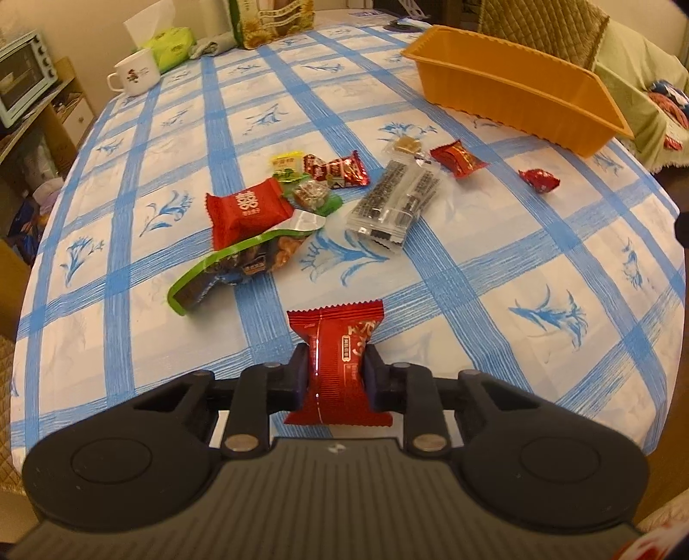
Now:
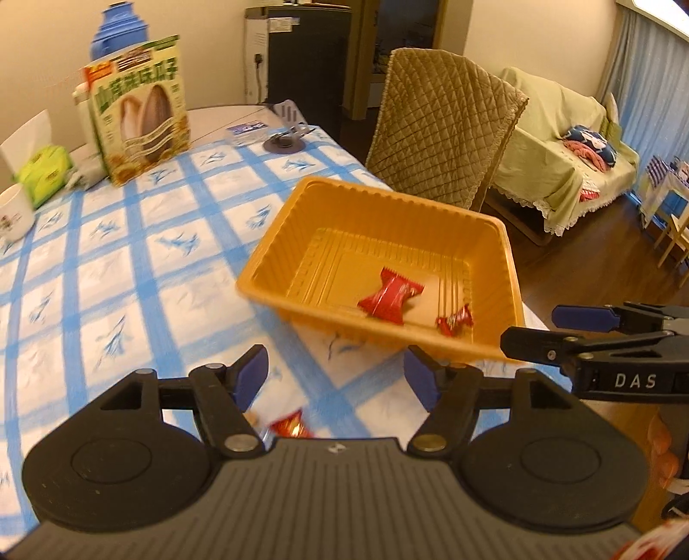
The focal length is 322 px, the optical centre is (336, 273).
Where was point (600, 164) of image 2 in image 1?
[683, 120]
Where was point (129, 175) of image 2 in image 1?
[260, 42]
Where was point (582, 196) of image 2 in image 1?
[666, 142]
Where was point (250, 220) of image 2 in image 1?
[387, 58]
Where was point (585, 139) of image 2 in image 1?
[668, 93]
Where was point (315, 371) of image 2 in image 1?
[464, 132]
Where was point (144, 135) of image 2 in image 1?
[275, 10]
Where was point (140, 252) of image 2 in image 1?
[286, 74]
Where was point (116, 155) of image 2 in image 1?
[250, 22]
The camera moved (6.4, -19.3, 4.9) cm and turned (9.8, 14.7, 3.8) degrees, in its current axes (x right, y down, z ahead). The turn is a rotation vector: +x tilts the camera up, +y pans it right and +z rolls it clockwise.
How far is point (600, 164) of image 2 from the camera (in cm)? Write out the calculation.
Same point in image 1: (683, 120)
Lens distortion: too large to triangulate
Estimated depth: about 180.6 cm
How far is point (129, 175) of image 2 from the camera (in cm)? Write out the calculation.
Same point in image 1: (260, 42)
Lens distortion: too large to triangulate
Estimated depth: about 49.8 cm
